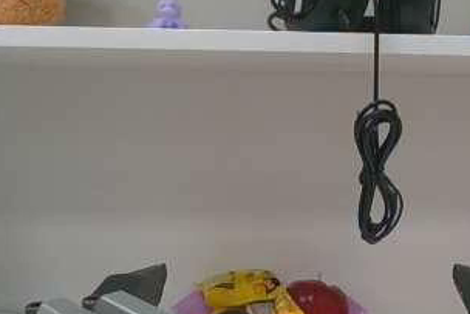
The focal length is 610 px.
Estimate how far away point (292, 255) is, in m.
0.782
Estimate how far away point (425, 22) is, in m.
0.576
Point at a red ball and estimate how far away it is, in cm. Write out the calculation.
Pixel: (322, 302)
Edge pixels: (297, 304), (347, 304)
Span in the image = 347 − 297 = 50 px
Actual span ≈ 5.5 cm
Distance = focal length × actual span / span in the image = 610 × 5.5 / 50 = 67.1 cm
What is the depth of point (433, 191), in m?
0.791
